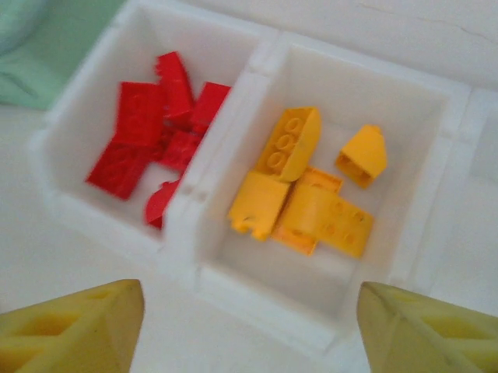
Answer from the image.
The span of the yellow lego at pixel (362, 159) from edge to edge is 0.038 meters.
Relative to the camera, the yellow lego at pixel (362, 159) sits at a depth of 0.216 meters.
